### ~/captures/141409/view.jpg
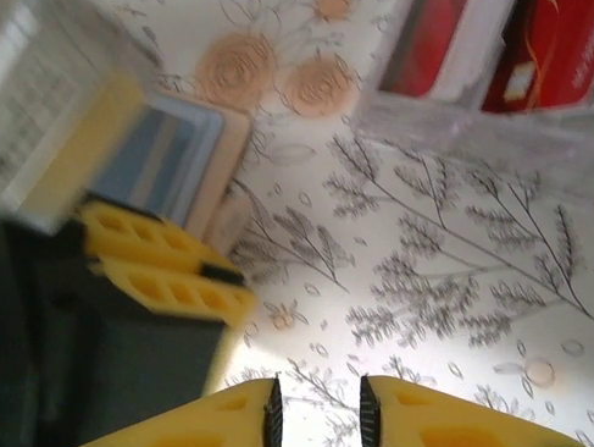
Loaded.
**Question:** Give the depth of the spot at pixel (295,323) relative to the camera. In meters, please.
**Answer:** I'd say 0.191 meters.

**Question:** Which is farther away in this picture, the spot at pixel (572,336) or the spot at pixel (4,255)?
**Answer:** The spot at pixel (572,336) is the farther one.

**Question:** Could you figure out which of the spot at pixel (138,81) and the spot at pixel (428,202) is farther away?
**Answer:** I'd go with the spot at pixel (428,202).

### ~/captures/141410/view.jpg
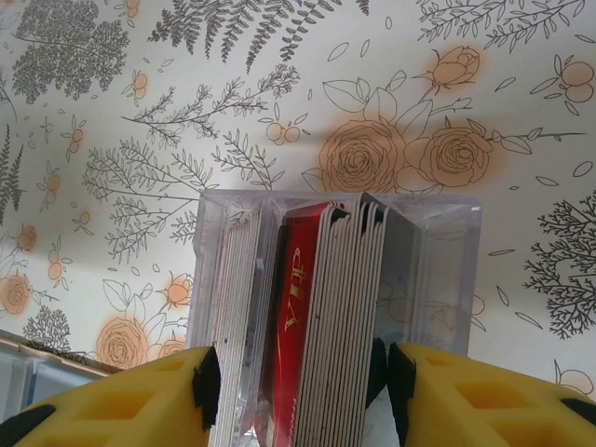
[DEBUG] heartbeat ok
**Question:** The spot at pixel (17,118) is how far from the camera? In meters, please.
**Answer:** 0.274 meters.

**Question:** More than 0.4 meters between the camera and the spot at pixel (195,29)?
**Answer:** No.

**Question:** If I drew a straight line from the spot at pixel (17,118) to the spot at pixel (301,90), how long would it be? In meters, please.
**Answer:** They're about 0.235 meters apart.

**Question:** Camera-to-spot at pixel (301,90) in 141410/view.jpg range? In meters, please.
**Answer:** 0.184 meters or so.

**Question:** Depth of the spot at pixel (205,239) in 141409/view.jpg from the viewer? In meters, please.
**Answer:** The spot at pixel (205,239) in 141409/view.jpg sits about 0.208 meters away.

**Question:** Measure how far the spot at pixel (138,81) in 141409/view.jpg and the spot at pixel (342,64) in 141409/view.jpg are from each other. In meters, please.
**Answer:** That's roughly 0.130 meters.

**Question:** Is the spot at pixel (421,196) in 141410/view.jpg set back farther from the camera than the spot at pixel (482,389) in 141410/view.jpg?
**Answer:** Yes.

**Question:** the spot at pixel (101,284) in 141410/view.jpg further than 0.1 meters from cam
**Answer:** Yes.

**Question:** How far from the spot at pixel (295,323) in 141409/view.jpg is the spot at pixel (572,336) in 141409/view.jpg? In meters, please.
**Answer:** 0.100 meters or so.

